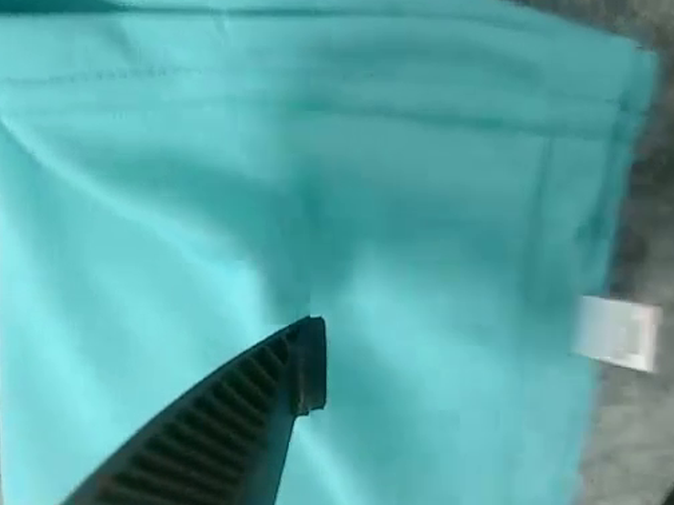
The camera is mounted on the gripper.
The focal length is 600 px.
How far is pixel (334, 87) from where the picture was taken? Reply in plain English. 0.133 m, roughly.
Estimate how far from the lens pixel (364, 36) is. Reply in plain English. It's 0.128 m away.
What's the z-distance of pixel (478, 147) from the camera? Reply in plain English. I'd estimate 0.129 m.
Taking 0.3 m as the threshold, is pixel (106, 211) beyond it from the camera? No
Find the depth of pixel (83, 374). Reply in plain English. I'd estimate 0.168 m.
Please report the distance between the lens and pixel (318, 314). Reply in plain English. Depth: 0.145 m.
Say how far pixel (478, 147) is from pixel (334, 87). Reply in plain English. It comes to 0.034 m.
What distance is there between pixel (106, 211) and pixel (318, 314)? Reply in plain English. Roughly 0.059 m.
